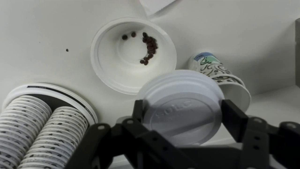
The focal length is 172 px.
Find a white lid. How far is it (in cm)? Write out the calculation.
Position in the image: (182, 101)
Edges: (147, 83), (219, 128)
Apparent span = √((219 − 147)² + (128 − 83)²) = 85 px
Actual span ≈ 8.1 cm
Depth = focal length × actual span ÷ apparent span = 172 × 8.1 ÷ 85 = 16.4 cm
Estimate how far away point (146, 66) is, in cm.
36.8
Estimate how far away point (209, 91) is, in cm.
15.2
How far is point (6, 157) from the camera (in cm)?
30.3
